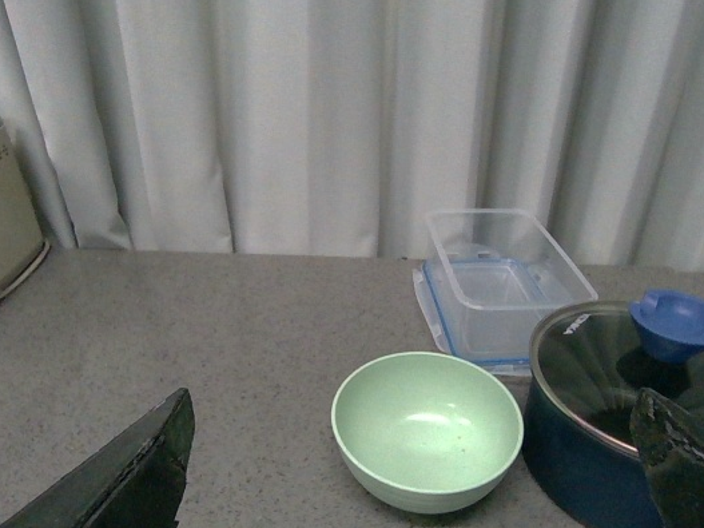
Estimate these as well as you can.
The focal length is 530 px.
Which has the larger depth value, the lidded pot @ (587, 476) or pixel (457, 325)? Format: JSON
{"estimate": "pixel (457, 325)"}
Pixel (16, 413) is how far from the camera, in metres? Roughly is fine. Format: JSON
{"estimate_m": 0.46}
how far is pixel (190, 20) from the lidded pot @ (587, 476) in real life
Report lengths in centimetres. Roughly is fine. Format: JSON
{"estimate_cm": 57}
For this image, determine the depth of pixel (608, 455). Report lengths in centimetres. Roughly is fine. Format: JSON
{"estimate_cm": 33}
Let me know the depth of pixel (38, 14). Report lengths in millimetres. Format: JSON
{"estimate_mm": 558}
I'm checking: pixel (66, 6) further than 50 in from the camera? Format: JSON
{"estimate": false}
